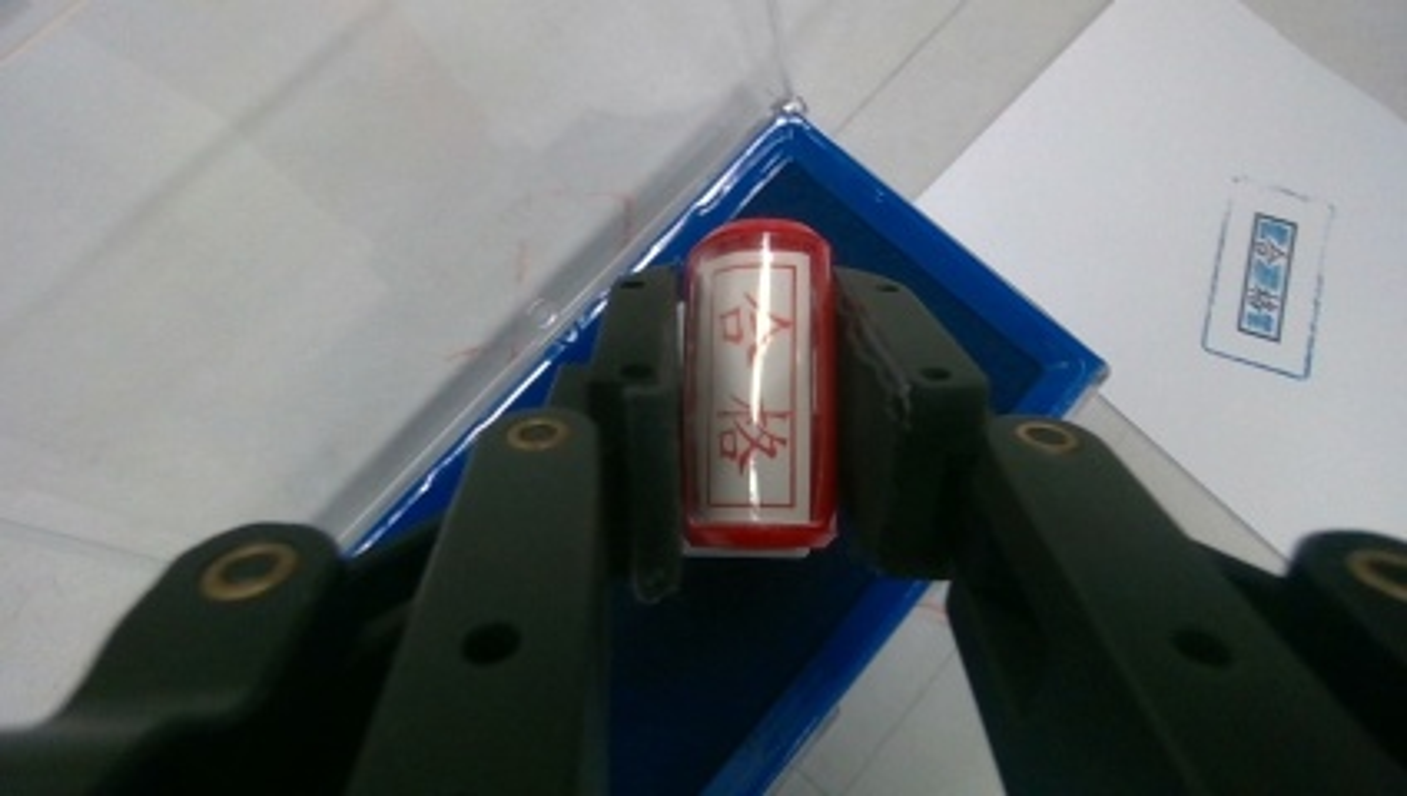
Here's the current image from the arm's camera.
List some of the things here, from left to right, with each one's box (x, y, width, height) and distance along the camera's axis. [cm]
white paper: [694, 252, 119, 272]; 10.8 cm
white paper: [919, 0, 488, 554]; 16.5 cm

